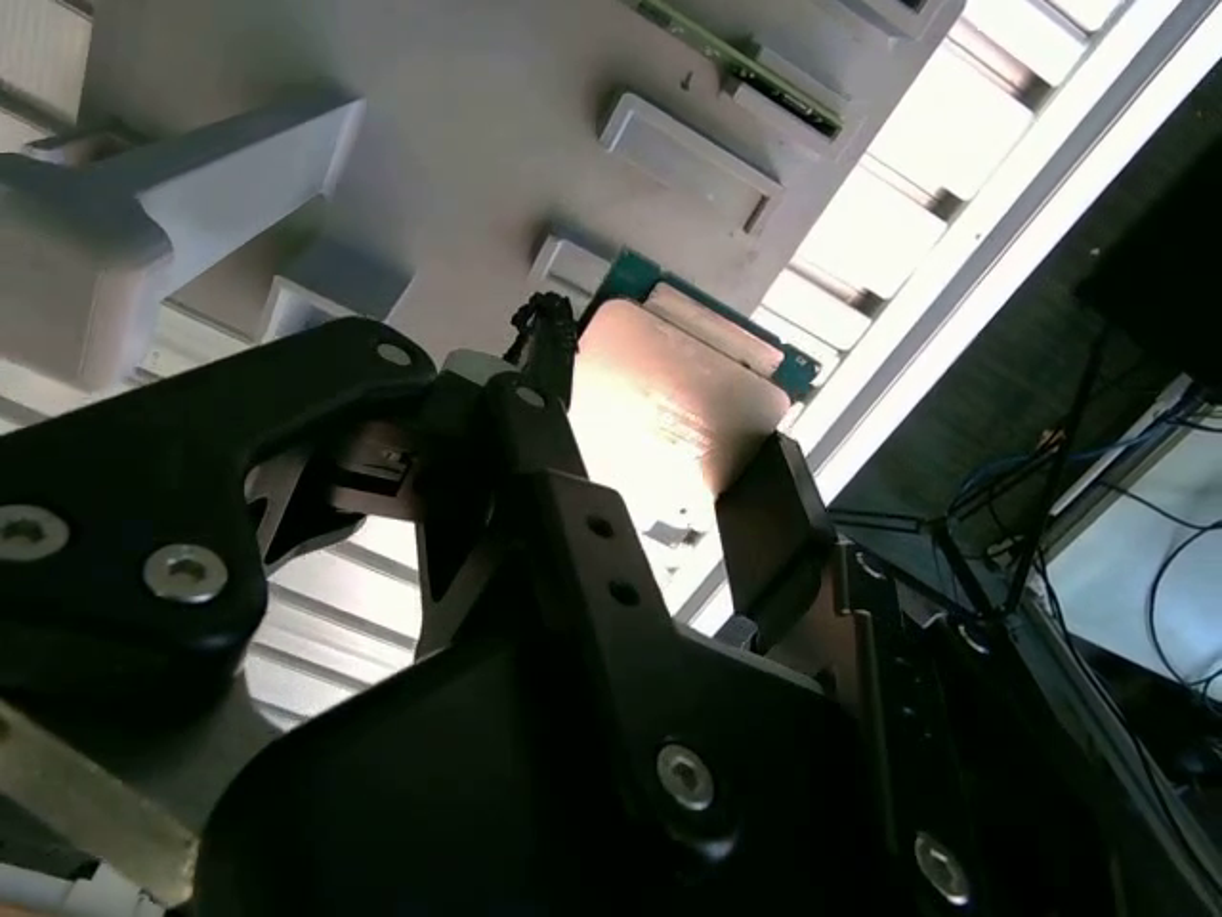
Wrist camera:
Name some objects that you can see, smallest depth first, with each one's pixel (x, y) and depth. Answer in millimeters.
1. green circuit board: [632, 276]; 136 mm
2. green circuit board: [736, 63]; 206 mm

